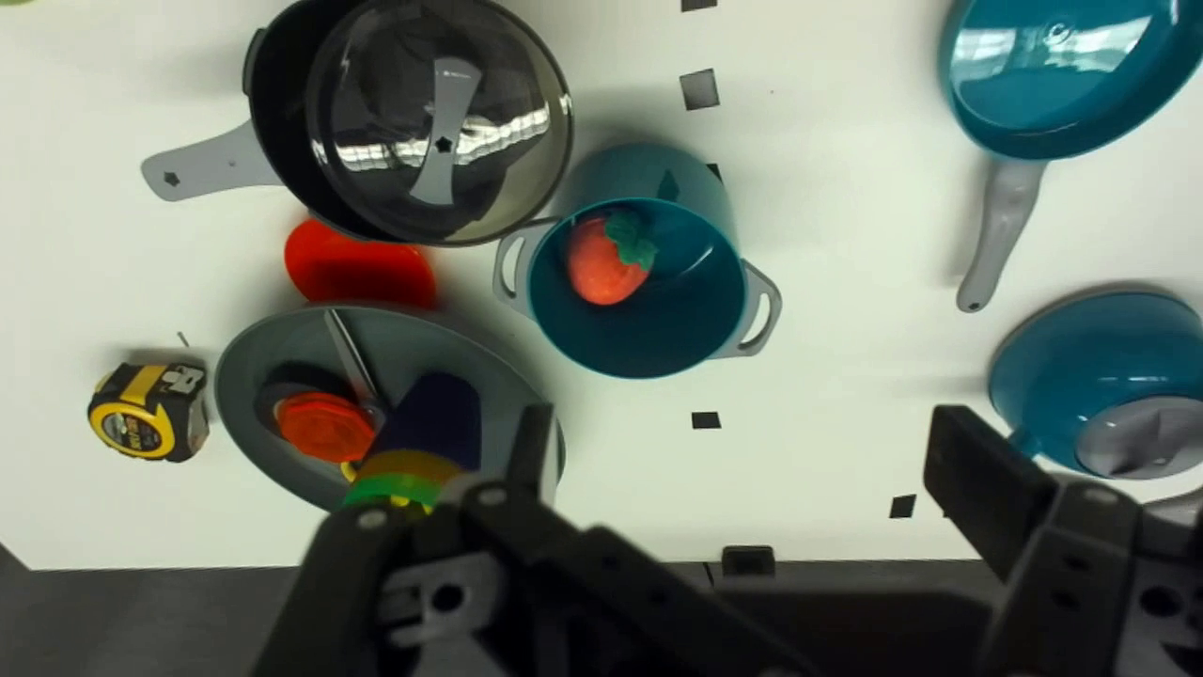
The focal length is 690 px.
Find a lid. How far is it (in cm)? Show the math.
Pixel: (440, 109)
Edges: (308, 122), (570, 122)
Size in pixels = 570 - 308 = 262 px
True size ≈ 11.5 cm
Distance = focal length × true size / size in pixels = 690 × 11.5 / 262 = 30.3 cm
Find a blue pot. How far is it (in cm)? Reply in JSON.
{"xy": [1096, 372], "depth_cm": 39.9}
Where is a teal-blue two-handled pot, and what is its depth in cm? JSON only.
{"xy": [682, 322], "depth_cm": 40.6}
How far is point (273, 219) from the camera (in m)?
0.43
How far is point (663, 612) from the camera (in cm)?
8.3
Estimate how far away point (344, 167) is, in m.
0.31
